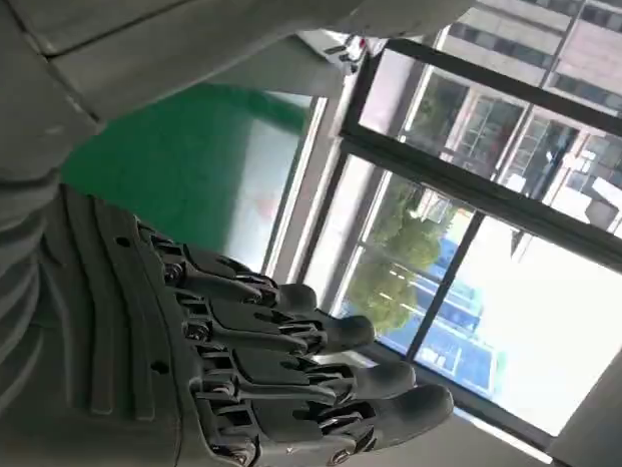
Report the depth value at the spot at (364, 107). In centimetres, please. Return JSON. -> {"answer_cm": 272.6}
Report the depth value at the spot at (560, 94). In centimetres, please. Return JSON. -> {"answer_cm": 225.9}
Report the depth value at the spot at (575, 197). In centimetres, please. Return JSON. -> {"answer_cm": 229.1}
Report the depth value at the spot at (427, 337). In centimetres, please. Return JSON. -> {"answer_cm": 277.5}
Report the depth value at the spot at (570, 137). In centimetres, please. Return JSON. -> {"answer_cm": 226.4}
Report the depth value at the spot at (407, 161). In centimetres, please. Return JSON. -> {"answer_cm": 265.0}
